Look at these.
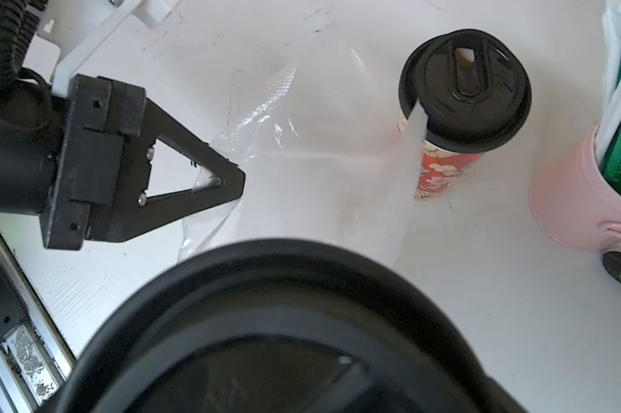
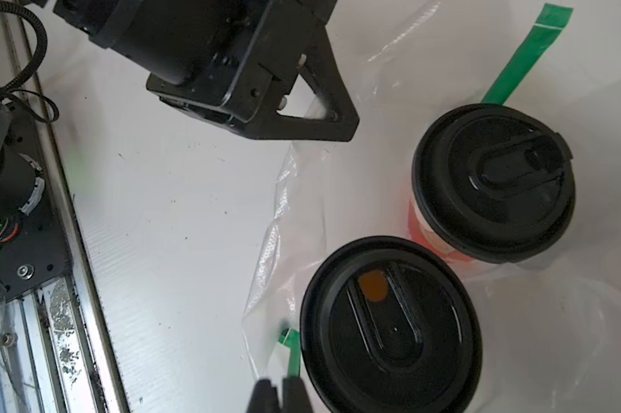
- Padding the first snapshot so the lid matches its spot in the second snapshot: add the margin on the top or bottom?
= top
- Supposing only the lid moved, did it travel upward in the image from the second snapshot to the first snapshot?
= yes
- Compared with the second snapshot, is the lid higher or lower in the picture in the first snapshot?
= higher
